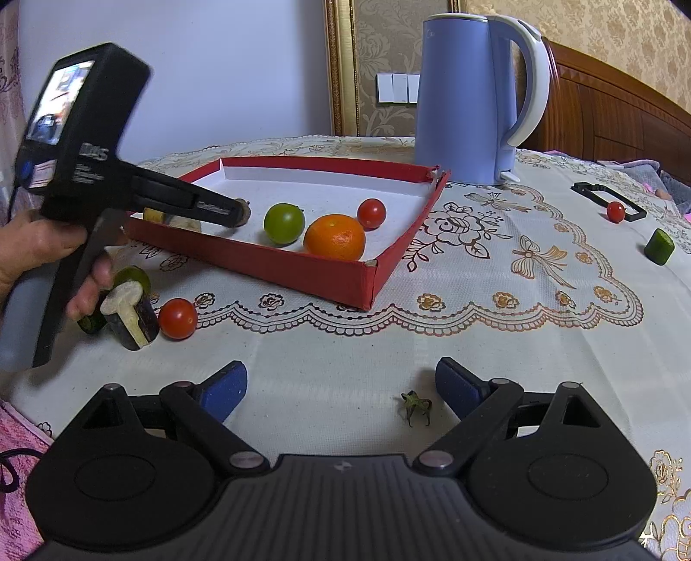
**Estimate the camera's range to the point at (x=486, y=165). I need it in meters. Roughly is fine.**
0.36 meters.

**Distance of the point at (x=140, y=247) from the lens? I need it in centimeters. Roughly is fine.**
30 centimeters.

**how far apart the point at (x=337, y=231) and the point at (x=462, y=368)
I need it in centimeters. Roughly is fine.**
13 centimeters.

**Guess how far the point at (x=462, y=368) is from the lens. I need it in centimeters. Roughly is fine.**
12 centimeters.

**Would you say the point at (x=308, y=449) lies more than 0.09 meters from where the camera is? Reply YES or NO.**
YES.

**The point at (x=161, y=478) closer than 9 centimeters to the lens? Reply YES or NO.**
YES.

